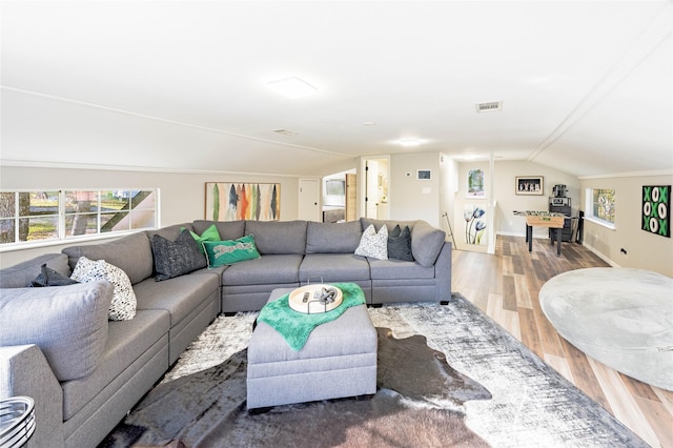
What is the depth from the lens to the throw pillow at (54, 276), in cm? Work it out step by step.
Edge pixels: (31, 282), (78, 282)
Actual size parallel to the image plane ≈ 27.8 cm
Size in pixels = 78 − 31 = 47 px
Focal length ≈ 310 px
Depth = focal length × actual size ÷ size in pixels = 310 × 27.8 ÷ 47 = 183.4 cm
